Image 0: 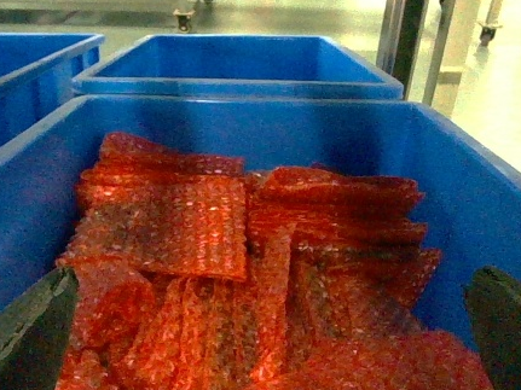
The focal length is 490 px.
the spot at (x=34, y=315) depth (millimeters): 79
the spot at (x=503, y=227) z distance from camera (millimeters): 314
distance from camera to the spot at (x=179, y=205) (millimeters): 393
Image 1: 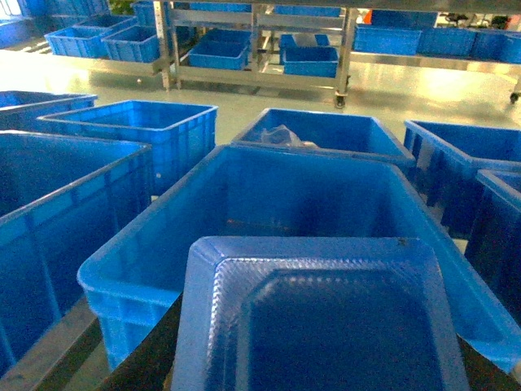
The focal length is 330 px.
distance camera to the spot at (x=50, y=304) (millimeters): 378
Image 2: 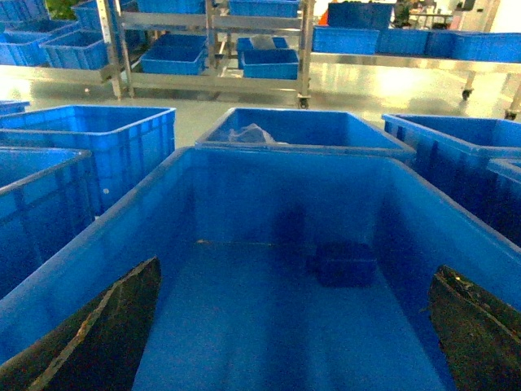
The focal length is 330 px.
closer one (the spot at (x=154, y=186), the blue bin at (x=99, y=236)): blue bin at (x=99, y=236)
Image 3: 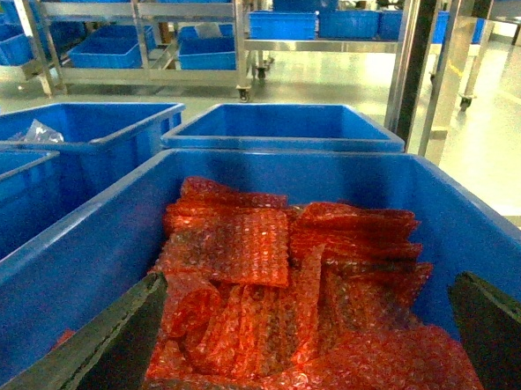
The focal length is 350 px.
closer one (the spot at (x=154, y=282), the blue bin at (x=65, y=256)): spot at (x=154, y=282)
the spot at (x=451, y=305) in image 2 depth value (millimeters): 87
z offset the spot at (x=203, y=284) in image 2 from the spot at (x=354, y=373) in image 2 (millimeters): 114
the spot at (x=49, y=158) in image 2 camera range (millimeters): 456
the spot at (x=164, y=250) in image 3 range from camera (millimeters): 384
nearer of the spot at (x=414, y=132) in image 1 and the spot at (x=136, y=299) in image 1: spot at (x=136, y=299) in image 1
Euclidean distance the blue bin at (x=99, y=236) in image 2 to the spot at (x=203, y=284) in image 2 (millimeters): 229
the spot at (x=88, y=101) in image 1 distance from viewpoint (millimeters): 1096
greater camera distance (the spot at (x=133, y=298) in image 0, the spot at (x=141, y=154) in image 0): spot at (x=141, y=154) in image 0
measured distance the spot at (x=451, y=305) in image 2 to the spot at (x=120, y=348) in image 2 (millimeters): 86
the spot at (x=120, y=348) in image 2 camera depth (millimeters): 79
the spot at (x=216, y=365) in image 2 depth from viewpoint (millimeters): 335
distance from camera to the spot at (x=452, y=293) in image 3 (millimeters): 98
